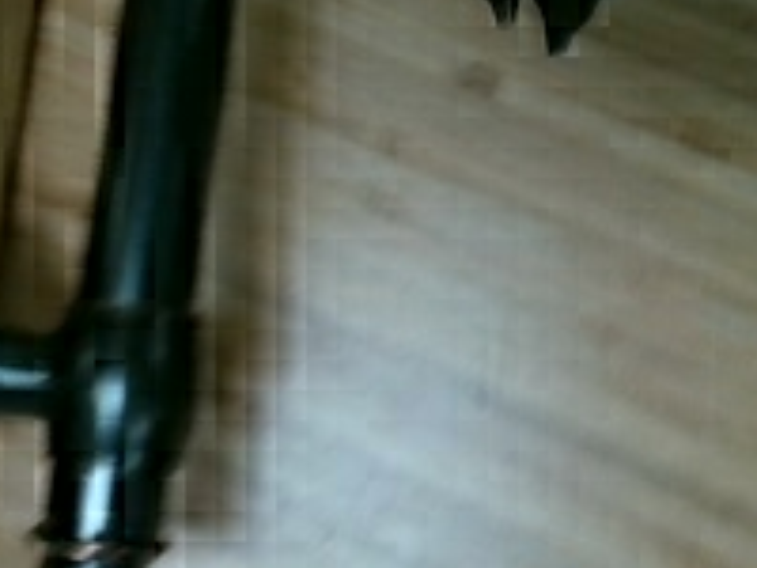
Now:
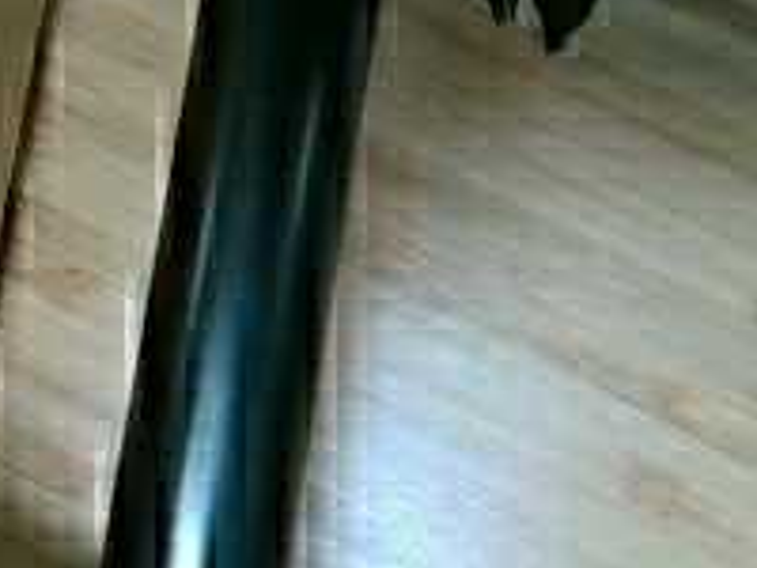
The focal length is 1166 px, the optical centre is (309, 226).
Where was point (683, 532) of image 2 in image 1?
[403, 234]
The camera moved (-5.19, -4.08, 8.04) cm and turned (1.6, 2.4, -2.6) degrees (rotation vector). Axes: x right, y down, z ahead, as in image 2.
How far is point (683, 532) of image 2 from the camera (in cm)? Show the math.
In image 1: (403, 234)
Lens distortion: small
With the camera's turn undone = (403, 234) rotated by (-1.6, -2.4, 2.6) degrees = (353, 270)
Shift in x = 353 - 683 = -330 px
Pixels from centre = 353 - 309 = 44 px
Depth = (focal length * move right - pixels from centre * move ahead) / shift = (1166 * (-5.19) - 44 * 8.04) / (-330) = (-6051.54 - 353.76) / (-330) = -6405.3 / (-330) = 19.4 cm
